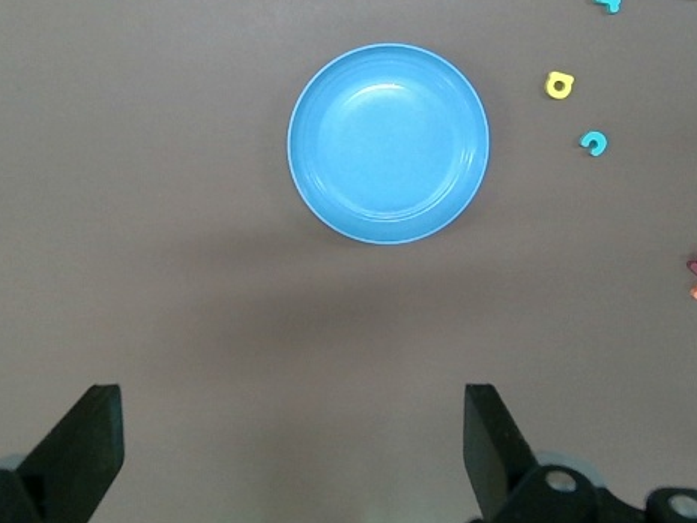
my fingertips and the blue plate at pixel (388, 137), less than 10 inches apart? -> Nope
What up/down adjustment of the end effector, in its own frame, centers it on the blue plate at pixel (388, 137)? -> Up 2.6 inches
